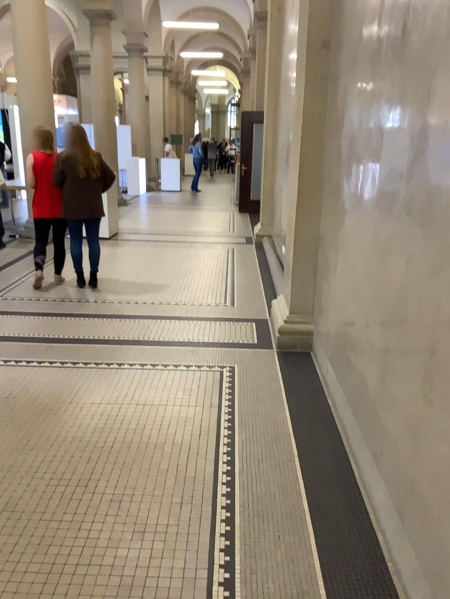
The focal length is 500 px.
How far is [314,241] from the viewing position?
3.68 metres

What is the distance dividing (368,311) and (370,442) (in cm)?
60

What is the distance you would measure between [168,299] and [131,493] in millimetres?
2791

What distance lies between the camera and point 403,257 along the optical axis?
1.90m

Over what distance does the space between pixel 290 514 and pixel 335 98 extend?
240cm

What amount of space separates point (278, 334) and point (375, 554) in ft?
7.38

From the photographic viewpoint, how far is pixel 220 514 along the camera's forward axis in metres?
2.12

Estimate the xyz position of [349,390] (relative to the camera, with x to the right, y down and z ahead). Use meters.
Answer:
(0.65, 0.49, 2.66)

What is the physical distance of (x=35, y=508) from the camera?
212cm

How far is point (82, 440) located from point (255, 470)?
91 centimetres

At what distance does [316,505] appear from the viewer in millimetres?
2182

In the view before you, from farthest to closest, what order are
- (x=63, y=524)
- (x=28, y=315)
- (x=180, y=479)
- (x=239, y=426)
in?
(x=28, y=315) → (x=239, y=426) → (x=180, y=479) → (x=63, y=524)

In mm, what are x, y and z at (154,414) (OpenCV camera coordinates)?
(-407, 667, 2859)

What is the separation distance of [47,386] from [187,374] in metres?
0.90

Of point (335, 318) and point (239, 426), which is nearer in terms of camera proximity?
point (239, 426)

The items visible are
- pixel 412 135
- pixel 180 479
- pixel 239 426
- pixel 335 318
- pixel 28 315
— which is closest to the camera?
pixel 412 135

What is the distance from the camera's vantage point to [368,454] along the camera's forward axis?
2.25 m

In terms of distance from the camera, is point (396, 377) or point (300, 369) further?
point (300, 369)

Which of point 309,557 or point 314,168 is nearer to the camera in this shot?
point 309,557

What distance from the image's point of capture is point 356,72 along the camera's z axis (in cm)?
268

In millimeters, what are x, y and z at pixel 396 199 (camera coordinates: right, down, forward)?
(682, -397, 2004)

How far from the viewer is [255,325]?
13.9 feet

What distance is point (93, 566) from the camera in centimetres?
183
